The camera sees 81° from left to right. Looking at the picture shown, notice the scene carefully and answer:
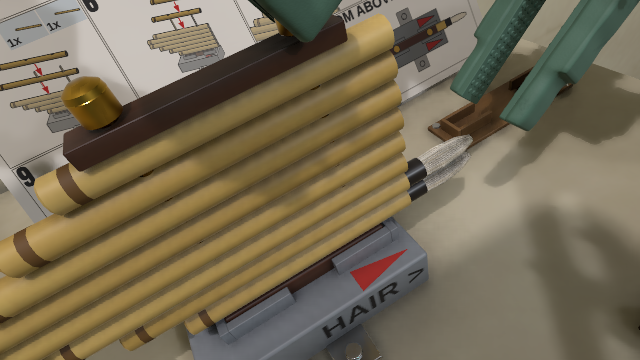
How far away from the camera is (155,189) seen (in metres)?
0.133

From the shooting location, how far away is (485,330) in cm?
20.2

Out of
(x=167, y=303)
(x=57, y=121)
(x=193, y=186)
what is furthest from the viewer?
(x=57, y=121)

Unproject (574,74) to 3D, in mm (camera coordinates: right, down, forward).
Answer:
(117, -48, 172)

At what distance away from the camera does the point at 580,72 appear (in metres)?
0.174

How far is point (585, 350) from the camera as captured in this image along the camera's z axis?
185 mm

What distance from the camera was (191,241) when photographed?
0.506 ft

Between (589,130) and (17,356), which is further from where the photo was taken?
(589,130)

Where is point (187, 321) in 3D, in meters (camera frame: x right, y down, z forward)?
(-0.066, 0.070, 0.185)

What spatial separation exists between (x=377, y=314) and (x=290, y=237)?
0.268ft

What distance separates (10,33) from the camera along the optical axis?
25.6 cm

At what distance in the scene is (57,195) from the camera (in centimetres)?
11.9

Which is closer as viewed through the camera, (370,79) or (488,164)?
(370,79)

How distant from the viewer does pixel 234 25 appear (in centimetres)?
29.7

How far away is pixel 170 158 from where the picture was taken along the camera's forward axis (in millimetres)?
131

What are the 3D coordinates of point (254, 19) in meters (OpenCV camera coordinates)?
(-0.053, -0.129, 0.301)

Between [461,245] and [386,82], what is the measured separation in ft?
0.433

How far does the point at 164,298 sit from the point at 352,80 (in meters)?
0.124

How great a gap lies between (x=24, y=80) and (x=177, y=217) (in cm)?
21.0

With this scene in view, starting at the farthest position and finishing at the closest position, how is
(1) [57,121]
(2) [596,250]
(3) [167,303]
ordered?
1. (1) [57,121]
2. (2) [596,250]
3. (3) [167,303]

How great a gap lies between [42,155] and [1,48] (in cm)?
7.6

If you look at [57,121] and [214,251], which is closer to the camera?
[214,251]

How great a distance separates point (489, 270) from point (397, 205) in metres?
0.072
